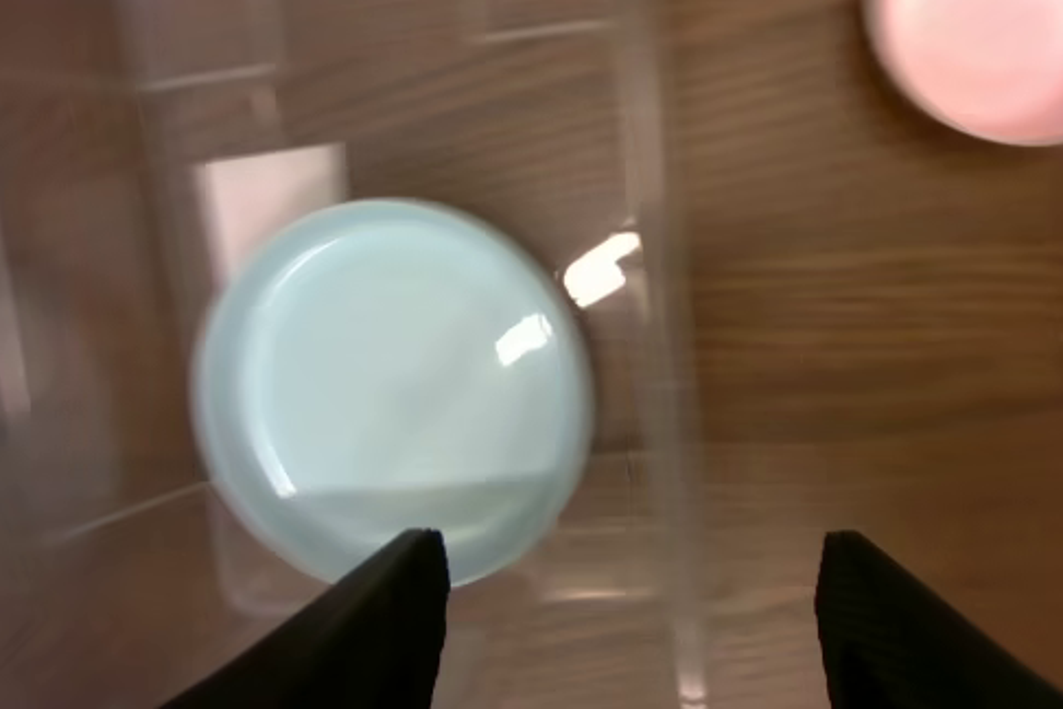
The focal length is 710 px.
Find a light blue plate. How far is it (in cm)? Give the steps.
Position in the image: (394, 377)
Endpoints: (195, 392), (591, 392)
Apparent span = 591 − 195 = 396 px
Actual span ≈ 19.1 cm
Depth = focal length × actual span / apparent span = 710 × 19.1 / 396 = 34.2 cm
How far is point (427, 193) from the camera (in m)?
0.35
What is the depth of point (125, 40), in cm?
36.0
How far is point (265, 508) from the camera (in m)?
0.35
